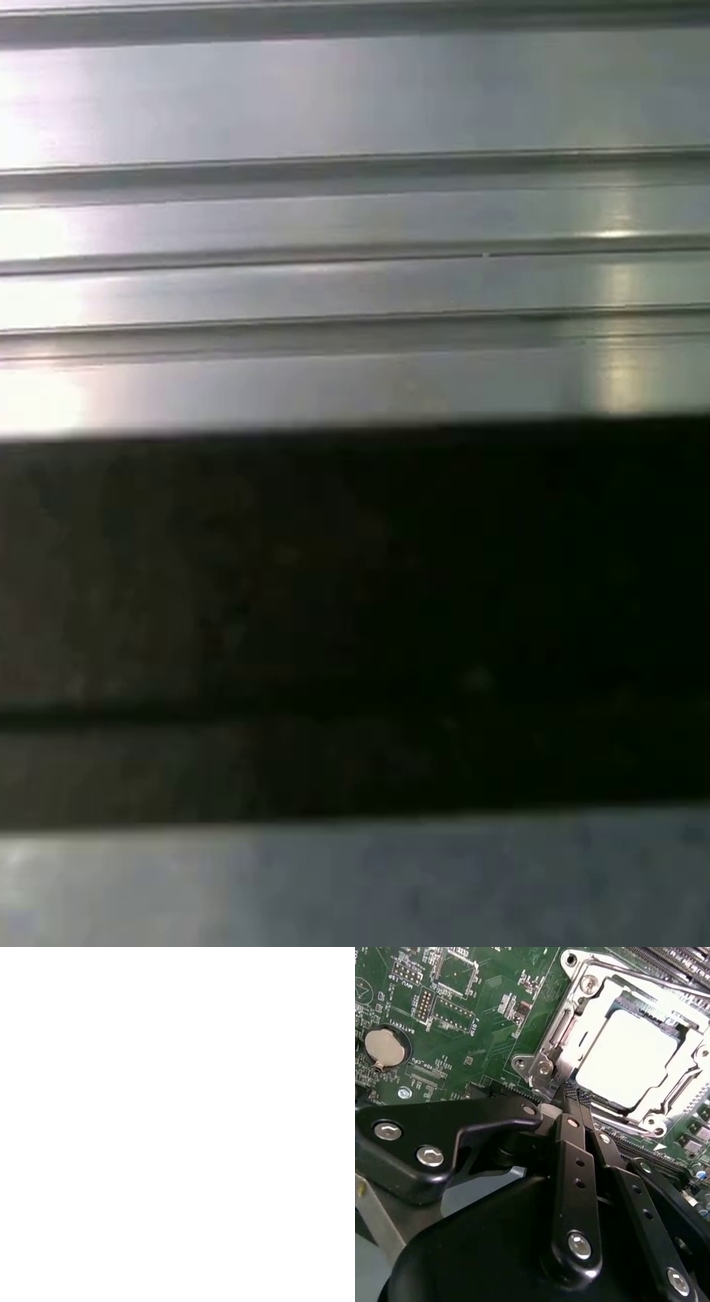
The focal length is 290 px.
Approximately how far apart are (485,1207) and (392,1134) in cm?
3.0

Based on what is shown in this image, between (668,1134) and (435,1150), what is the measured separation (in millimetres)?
150

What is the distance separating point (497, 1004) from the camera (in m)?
0.14

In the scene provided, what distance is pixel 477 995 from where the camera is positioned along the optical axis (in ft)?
0.47

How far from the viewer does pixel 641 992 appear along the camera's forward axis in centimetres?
13.5

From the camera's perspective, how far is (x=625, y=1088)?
156mm

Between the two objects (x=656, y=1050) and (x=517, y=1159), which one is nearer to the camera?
(x=517, y=1159)

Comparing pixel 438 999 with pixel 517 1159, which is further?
pixel 438 999

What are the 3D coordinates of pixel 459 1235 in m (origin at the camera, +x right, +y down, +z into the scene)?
(-0.015, 0.023, 0.062)

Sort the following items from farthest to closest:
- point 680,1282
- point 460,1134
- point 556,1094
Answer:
1. point 556,1094
2. point 460,1134
3. point 680,1282

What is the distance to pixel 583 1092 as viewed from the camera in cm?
15.9

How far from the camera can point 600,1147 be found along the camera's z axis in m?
0.11

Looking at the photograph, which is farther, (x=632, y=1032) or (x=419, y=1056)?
(x=419, y=1056)

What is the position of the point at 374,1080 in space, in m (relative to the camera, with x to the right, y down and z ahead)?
(-0.089, -0.025, 0.170)

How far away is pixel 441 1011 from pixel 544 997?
0.05 metres

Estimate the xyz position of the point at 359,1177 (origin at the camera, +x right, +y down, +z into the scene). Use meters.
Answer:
(-0.042, 0.013, 0.073)

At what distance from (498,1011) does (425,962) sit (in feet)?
0.13

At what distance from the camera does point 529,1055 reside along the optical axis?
0.514 ft

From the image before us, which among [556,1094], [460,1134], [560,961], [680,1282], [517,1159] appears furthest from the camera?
[556,1094]

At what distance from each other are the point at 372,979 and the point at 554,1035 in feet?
0.30

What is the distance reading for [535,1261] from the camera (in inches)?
2.48

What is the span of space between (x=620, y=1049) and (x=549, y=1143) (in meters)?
0.07

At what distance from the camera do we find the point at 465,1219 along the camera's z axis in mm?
66
